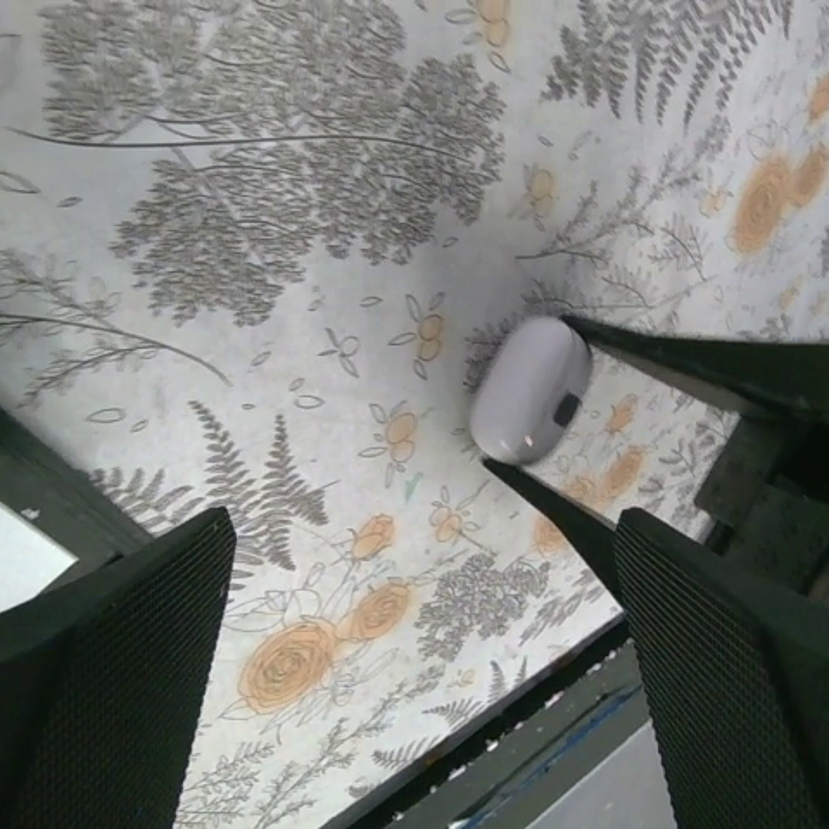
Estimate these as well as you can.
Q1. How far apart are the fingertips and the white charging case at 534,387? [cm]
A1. 12cm

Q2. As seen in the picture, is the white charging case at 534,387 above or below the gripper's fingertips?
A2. above

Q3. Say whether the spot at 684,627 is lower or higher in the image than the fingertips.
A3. lower

